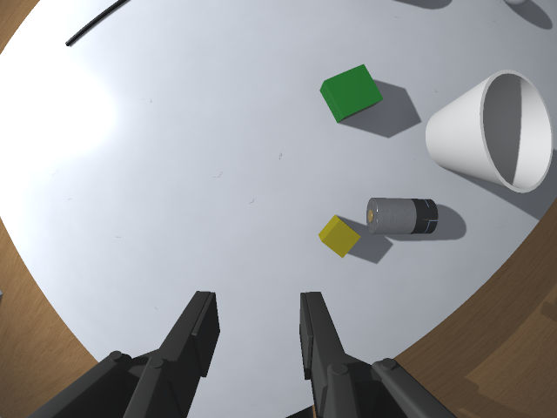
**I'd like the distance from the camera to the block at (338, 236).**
It's roughly 23.0 centimetres from the lens.

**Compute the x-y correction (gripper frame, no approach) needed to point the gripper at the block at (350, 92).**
Just 6.9 centimetres to the right and 12.8 centimetres up.

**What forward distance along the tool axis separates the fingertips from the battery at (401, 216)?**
About 10.0 centimetres along the axis.

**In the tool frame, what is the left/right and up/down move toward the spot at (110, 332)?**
Slide 20.6 centimetres to the left and 13.5 centimetres down.

